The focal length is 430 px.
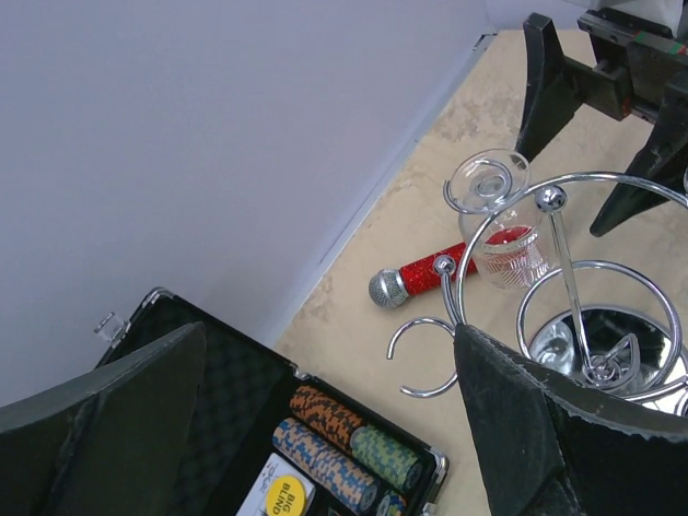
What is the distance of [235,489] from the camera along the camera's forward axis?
500mm

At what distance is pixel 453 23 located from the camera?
72.0 centimetres

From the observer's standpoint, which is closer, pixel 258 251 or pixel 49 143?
pixel 49 143

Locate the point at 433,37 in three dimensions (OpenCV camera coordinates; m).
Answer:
(0.149, -0.365, 0.702)

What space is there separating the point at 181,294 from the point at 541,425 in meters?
0.535

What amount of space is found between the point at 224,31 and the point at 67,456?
50.8 centimetres

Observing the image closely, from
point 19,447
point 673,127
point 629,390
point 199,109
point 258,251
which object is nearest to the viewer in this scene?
point 19,447

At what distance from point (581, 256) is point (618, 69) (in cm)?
24.2

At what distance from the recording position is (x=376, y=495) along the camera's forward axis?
1.427ft

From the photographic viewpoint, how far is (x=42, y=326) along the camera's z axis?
45.8 centimetres

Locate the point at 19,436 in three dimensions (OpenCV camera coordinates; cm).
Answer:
(-4.9, 2.7, 6.4)

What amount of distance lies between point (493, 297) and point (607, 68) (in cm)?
27.7

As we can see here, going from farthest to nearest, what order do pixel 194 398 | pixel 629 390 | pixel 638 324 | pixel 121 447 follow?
pixel 638 324 → pixel 629 390 → pixel 194 398 → pixel 121 447

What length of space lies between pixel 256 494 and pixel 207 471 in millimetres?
64

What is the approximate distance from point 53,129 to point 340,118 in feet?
1.186

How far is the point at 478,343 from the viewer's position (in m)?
0.120

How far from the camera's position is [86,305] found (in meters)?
0.481

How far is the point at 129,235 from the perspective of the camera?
19.22 inches

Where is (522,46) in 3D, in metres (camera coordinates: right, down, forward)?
(0.295, -0.350, 0.697)

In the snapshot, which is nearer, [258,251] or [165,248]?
[165,248]

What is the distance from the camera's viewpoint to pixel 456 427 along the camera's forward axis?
0.451 metres

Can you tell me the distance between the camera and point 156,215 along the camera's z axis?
502mm
